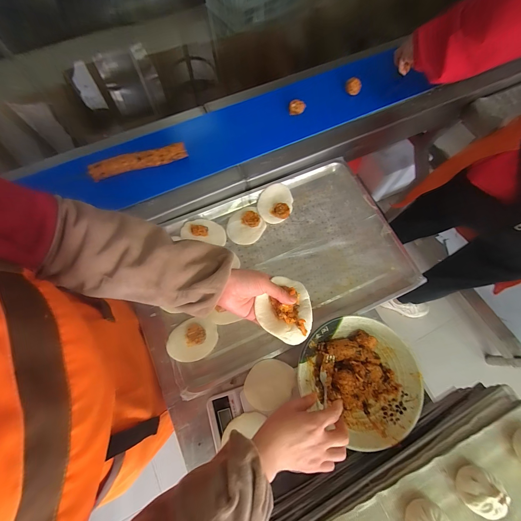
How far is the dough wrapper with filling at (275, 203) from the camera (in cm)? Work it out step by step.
Edge pixels: (275, 183), (275, 224)
Physical size ≈ 10.6 cm
Size in pixels = 224 - 183 = 41 px
Focal length ≈ 250 px
Distance from the camera = focal length × physical size / size in pixels = 250 × 10.6 / 41 = 64.6 cm
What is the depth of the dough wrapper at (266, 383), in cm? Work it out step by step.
Edge pixels: (269, 358), (269, 415)
Physical size ≈ 11.1 cm
Size in pixels = 415 - 358 = 57 px
Distance from the camera = focal length × physical size / size in pixels = 250 × 11.1 / 57 = 48.7 cm
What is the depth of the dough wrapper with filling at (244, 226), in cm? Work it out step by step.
Edge pixels: (229, 239), (261, 217)
Physical size ≈ 9.7 cm
Size in pixels = √((261 - 229)² + (239 - 217)²) = 39 px
Distance from the camera = focal length × physical size / size in pixels = 250 × 9.7 / 39 = 62.2 cm
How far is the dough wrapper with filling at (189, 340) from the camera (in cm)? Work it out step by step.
Edge pixels: (167, 339), (218, 339)
Physical size ≈ 11.0 cm
Size in pixels = 218 - 167 = 51 px
Distance from the camera = focal length × physical size / size in pixels = 250 × 11.0 / 51 = 53.9 cm
